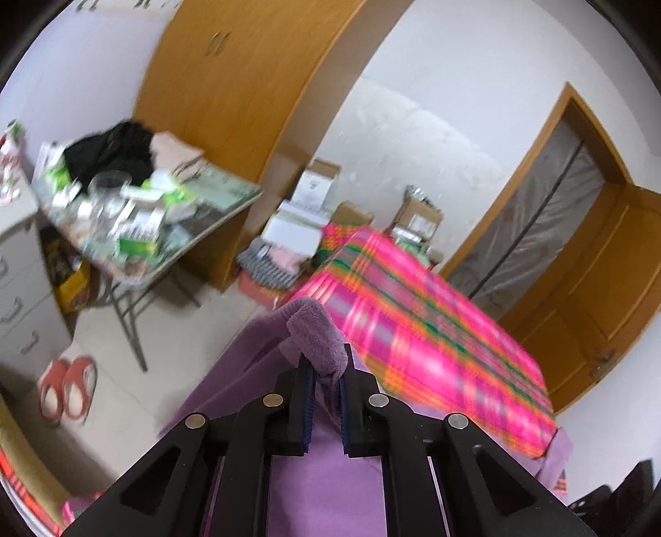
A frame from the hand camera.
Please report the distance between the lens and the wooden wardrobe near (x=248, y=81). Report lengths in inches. I'd estimate 24.4 inches.
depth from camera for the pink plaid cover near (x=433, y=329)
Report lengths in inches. The pink plaid cover near (x=433, y=329) sits about 17.2 inches away.
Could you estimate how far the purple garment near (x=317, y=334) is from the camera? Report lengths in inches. The camera is 4.1 inches from the purple garment near (x=317, y=334).
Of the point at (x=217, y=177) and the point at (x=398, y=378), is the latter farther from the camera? no
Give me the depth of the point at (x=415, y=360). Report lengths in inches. I'd say 13.7 inches.
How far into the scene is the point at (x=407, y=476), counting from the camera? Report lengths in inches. Roughly 1.7 inches from the viewpoint.
